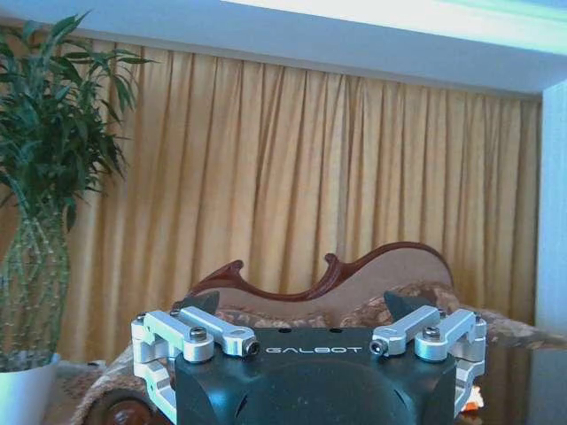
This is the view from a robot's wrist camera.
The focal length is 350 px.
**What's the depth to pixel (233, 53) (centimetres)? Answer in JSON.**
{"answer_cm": 254.7}

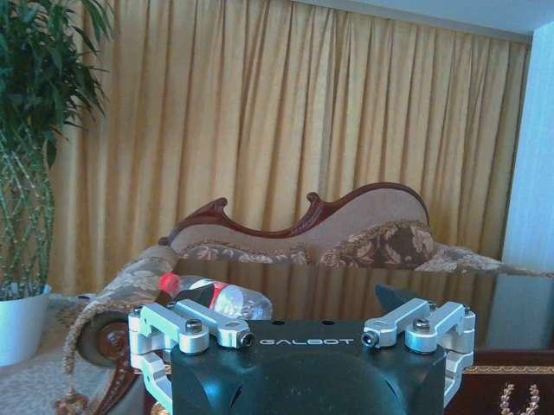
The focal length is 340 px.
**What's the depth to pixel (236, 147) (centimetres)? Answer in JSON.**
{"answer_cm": 252.1}

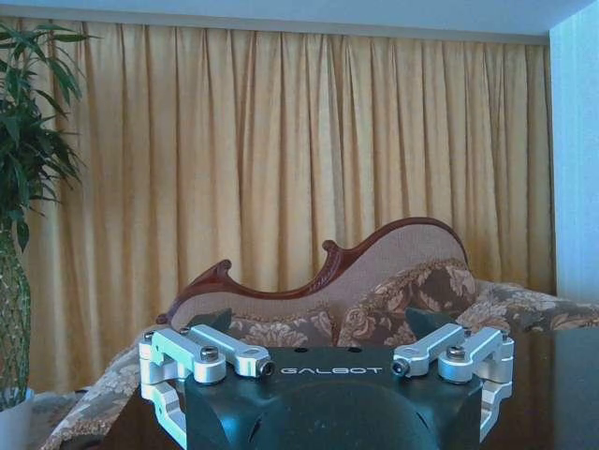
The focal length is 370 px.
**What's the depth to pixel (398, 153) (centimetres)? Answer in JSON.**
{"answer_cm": 266.7}

